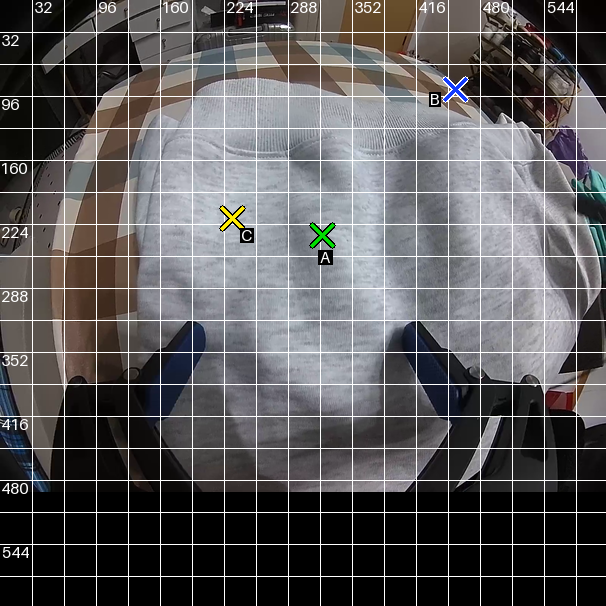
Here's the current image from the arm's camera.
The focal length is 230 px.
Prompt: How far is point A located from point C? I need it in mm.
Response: 54 mm

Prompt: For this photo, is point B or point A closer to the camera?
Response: point A

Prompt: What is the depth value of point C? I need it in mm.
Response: 132 mm

